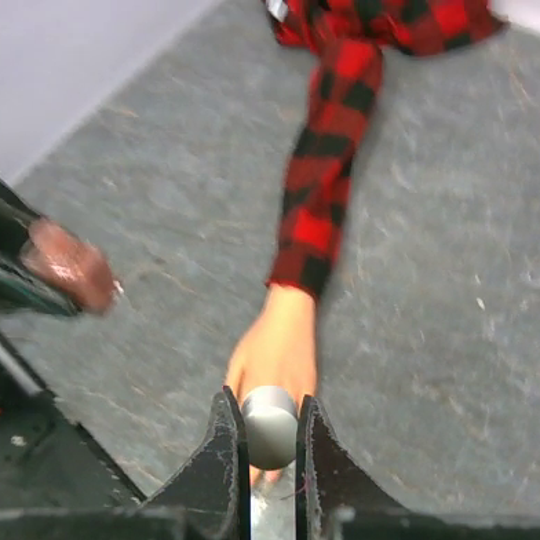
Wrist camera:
Does the bottle seen at <66, 265> measure wider than 10 mm across? Answer yes or no.
Yes.
Need depth of the bottle seen at <66, 265> from the camera. Report lengths in millimetres. No need to be exact. Number only.
224
Quick question, how long is the bottle seen at <66, 265>, in millimetres? No need to be exact. Number only.
47
